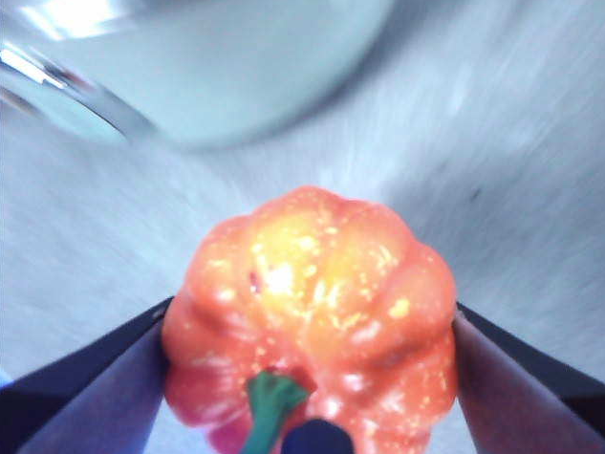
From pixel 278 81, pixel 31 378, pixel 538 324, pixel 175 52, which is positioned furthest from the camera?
pixel 538 324

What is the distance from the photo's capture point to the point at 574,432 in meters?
0.075

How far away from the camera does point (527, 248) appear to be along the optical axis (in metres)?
0.242

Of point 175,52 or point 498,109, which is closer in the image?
point 175,52

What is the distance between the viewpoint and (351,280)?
88 mm

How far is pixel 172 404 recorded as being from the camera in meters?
0.101

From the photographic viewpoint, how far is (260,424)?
0.266 ft

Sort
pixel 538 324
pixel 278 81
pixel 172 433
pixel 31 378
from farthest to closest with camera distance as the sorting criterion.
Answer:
pixel 172 433 > pixel 538 324 > pixel 278 81 > pixel 31 378

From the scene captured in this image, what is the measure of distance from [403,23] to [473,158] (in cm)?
9.0

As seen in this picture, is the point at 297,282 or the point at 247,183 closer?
the point at 297,282

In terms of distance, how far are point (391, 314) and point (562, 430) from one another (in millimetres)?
37

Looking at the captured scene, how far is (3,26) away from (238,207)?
14.8cm

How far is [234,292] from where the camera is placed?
0.303 feet

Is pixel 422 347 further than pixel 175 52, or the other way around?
pixel 175 52

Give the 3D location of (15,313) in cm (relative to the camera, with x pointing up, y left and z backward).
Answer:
(-5.5, 18.0, -27.5)

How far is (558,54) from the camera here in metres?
0.244

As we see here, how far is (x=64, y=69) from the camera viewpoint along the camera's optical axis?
0.154 metres

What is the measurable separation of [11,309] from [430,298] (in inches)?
11.08

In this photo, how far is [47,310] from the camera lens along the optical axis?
273 mm

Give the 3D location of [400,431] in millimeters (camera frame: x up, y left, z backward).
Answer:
(-43, -21, -91)

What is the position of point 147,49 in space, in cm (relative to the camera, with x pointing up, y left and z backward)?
(6.0, 5.2, -14.6)

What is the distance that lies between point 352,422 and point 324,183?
18.1 cm

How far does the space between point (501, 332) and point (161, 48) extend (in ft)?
0.446
